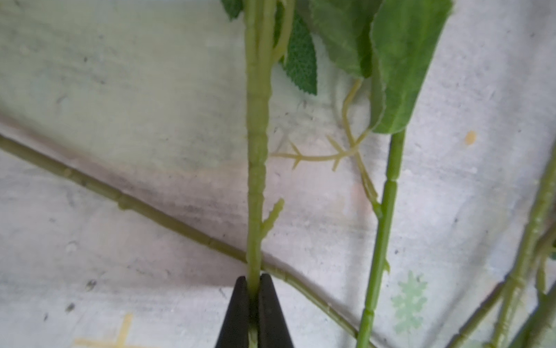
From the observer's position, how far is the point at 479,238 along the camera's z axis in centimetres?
13.6

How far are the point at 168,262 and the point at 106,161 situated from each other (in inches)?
1.75

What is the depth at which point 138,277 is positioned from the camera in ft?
0.30

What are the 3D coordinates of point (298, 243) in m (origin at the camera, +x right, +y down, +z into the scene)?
(0.008, 0.029, 0.109)

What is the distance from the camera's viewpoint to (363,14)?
8.0cm

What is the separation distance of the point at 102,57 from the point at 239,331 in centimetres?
9.3

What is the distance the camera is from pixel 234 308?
0.08 meters

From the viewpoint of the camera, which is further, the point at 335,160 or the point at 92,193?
the point at 335,160

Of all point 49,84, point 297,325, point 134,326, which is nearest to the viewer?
point 49,84

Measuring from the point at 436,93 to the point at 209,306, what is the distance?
5.29 inches

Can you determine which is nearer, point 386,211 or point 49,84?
point 49,84

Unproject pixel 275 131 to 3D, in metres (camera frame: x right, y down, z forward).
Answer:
(-0.002, -0.016, 0.093)

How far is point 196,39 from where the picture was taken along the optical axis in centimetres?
7.9

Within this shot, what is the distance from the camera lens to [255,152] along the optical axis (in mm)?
90

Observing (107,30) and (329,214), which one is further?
(329,214)

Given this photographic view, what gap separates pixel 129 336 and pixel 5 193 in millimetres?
70

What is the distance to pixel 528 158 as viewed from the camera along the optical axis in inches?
5.17

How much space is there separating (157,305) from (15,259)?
54 mm

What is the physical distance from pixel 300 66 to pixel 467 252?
0.427 ft

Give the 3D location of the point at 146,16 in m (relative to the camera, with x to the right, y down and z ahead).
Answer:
(-0.045, -0.050, 0.072)

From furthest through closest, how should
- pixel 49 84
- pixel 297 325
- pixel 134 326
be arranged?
pixel 297 325 > pixel 134 326 > pixel 49 84

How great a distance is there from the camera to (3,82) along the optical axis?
6.5cm

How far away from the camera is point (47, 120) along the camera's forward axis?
0.07 m
